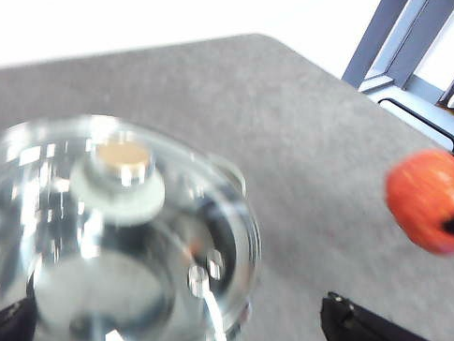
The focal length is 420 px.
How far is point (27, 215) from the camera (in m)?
0.371
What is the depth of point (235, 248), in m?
0.364
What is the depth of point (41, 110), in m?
0.656
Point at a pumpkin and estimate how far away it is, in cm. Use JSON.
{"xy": [428, 200], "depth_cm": 34.0}
